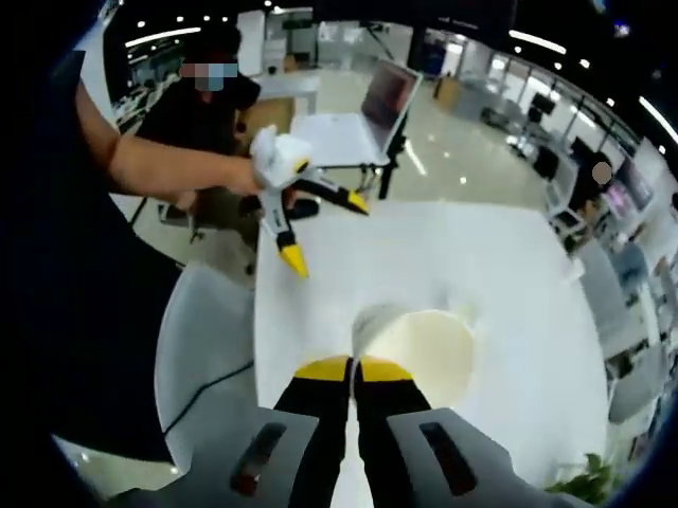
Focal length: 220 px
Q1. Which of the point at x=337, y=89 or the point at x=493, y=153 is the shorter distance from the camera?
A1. The point at x=493, y=153

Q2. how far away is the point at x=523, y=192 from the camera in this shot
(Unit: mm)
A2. 2506 mm

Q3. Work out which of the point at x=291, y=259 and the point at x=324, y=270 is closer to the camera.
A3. The point at x=291, y=259

